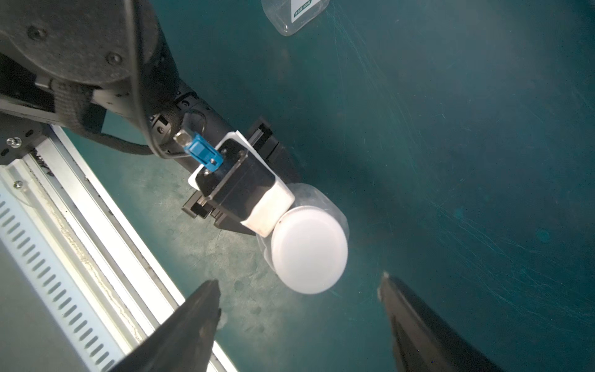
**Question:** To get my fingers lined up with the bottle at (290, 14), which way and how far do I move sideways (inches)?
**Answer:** 0.5 inches left

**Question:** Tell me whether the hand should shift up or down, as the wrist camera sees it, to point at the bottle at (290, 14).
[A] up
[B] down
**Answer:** [A] up

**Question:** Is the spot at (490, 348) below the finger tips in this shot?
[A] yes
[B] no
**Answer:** [A] yes

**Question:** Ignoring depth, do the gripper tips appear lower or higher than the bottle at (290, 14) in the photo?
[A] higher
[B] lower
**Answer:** [B] lower

